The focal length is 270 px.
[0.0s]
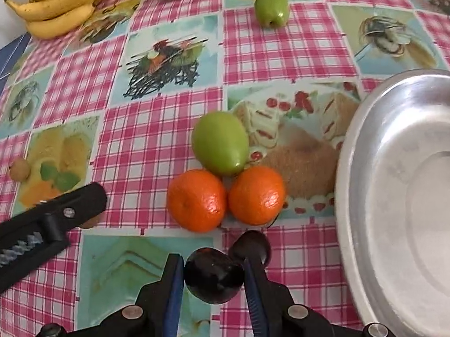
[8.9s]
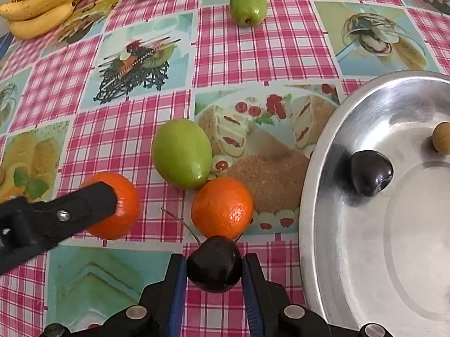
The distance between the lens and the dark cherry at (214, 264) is 0.117 metres.
